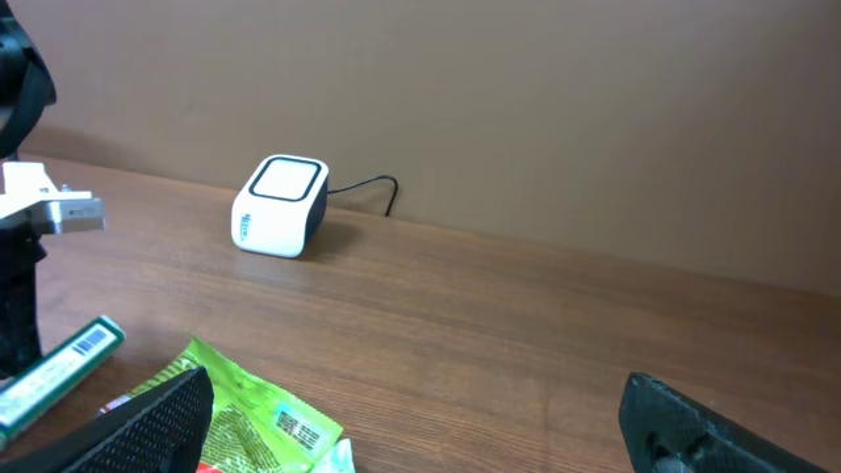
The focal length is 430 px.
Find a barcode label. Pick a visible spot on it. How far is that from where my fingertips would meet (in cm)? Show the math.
Where the fingertips would meet: at (415, 391), depth ≈ 9.5 cm
Barcode label: at (291, 422), depth ≈ 26.5 cm
Forward = object depth - fingertip depth = 26.5 - 9.5 = 17.0 cm
Right of the fingertips ≈ -7.8 cm
Down from the fingertips ≈ 8.2 cm
Straight-line distance = sqrt(forward^2 + right^2 + down^2) = sqrt(17.0^2 + (-7.8)^2 + 8.2^2) = 20.4 cm
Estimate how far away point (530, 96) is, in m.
0.54
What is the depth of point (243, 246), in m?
0.50
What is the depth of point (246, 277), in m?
0.45
